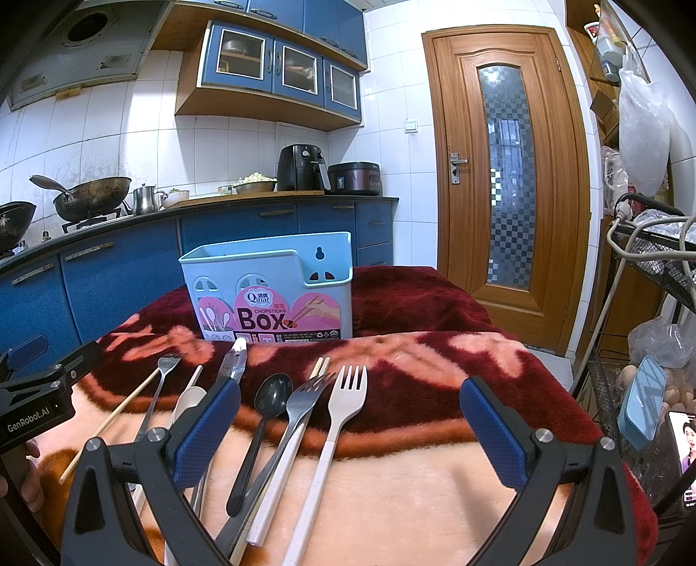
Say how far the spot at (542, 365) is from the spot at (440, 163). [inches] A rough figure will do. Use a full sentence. The Euclidean distance from the spot at (542, 365) to the spot at (440, 163) measures 55 inches.
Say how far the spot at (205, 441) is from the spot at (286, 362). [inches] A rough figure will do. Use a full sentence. The Euclidean distance from the spot at (205, 441) to the spot at (286, 362) measures 7 inches.
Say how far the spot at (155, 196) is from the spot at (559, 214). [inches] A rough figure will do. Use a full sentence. The Euclidean distance from the spot at (155, 196) to the spot at (559, 214) measures 74 inches.
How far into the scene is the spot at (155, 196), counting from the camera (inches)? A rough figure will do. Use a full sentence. The distance between the lens and the spot at (155, 196) is 33 inches.
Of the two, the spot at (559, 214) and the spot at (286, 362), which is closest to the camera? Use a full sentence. Between the spot at (286, 362) and the spot at (559, 214), the nearer to the camera turns out to be the spot at (286, 362).
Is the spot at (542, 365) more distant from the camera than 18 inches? No
